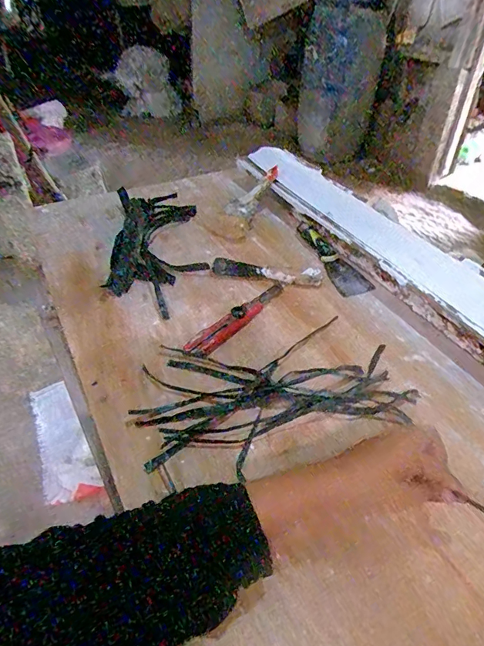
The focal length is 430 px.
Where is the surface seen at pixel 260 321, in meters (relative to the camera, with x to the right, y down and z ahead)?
(0.026, -0.002, 0.593)

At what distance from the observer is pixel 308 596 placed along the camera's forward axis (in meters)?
0.358

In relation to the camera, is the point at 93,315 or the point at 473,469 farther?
the point at 93,315

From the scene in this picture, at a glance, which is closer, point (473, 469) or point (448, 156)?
point (473, 469)

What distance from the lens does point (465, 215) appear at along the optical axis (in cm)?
241.9

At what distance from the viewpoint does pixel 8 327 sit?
5.591 ft

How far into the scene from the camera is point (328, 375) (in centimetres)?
51.9

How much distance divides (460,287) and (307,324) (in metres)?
0.229

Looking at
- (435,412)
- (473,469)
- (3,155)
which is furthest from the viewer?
(3,155)

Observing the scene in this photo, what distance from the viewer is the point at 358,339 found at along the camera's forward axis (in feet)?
1.900

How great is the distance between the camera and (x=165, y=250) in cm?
70.8

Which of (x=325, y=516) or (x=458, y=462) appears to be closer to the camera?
(x=325, y=516)

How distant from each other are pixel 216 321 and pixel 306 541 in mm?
296

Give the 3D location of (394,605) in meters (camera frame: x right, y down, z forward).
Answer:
(0.126, 0.234, 0.356)

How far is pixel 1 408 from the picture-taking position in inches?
56.80

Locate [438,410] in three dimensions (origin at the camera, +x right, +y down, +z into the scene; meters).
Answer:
(0.229, 0.102, 0.500)

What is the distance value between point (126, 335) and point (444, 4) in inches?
105.38

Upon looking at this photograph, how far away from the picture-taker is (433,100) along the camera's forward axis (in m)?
2.429

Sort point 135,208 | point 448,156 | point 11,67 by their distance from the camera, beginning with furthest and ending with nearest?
point 448,156 → point 11,67 → point 135,208

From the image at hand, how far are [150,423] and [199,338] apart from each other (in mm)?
138

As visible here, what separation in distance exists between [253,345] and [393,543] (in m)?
0.269

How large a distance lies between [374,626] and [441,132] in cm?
268.8

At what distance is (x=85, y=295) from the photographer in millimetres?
625
